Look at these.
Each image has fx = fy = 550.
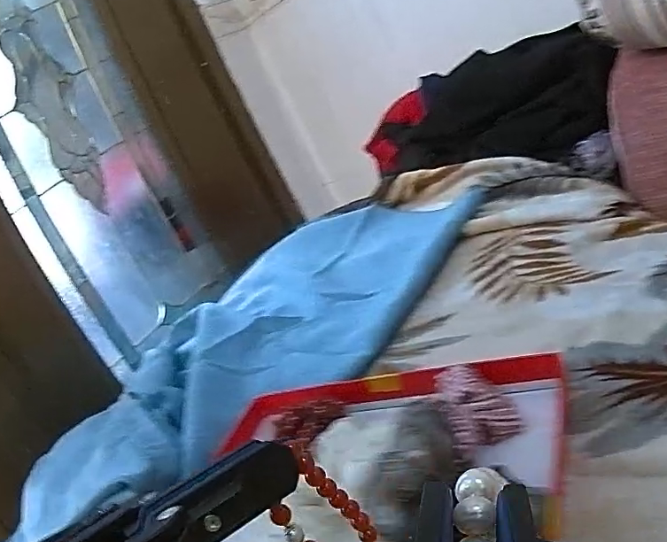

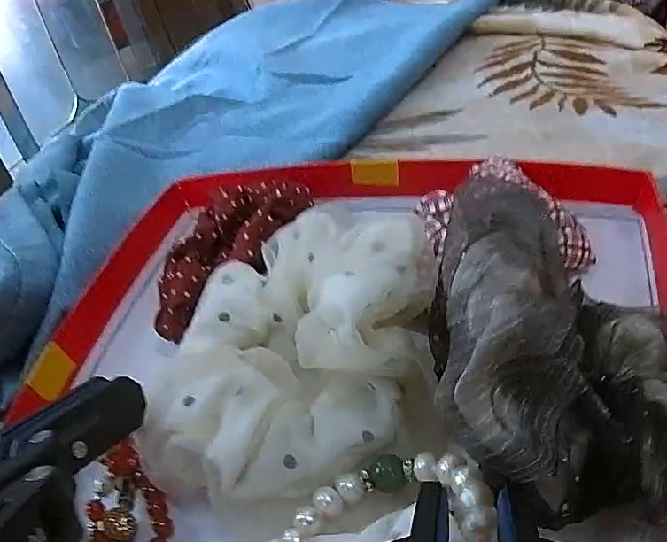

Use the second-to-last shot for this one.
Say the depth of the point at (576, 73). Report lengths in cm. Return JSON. {"value_cm": 64.4}
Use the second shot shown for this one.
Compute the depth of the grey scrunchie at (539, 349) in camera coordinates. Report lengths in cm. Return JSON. {"value_cm": 11.2}
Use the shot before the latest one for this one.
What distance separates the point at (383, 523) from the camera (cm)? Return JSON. {"value_cm": 22.9}
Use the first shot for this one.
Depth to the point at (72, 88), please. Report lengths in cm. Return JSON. {"value_cm": 101.7}
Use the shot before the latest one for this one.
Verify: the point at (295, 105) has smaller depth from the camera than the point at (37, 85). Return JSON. {"value": false}
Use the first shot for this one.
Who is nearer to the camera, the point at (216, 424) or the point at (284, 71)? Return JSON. {"value": "point at (216, 424)"}
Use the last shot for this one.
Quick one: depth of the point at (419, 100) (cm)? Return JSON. {"value_cm": 39.6}
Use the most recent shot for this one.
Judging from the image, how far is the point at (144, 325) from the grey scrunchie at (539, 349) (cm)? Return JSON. {"value_cm": 20.9}
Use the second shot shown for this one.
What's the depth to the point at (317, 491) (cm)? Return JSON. {"value_cm": 15.7}
